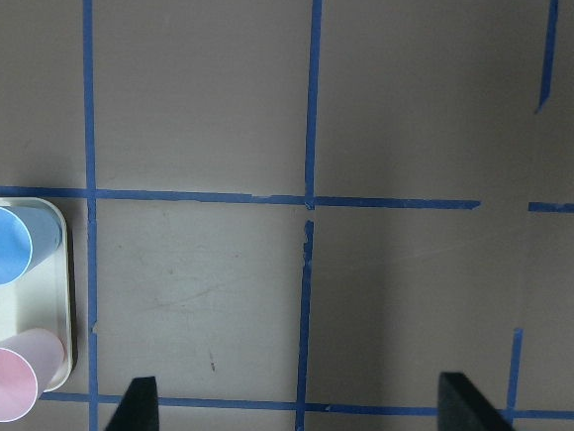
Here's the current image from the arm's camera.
Gripper needs to go left or right to reach the cup at <5, 377>? Tell me briefly.
Left, as far as I can tell.

how much further does the gripper need to advance to be level with the cup at <5, 377>
[cm] Tell me briefly.
It's 29.9 centimetres.

